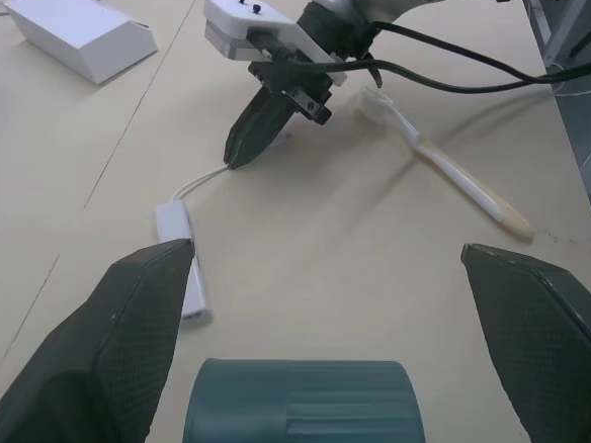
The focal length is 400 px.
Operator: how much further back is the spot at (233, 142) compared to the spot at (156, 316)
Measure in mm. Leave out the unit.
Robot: 249
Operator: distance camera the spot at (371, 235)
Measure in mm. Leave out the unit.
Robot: 292
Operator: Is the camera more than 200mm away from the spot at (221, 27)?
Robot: yes
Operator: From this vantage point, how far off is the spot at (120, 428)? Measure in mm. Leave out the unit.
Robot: 63
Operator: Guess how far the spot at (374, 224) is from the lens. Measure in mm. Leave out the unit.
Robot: 298
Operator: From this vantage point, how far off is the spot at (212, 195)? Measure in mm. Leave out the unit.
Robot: 336
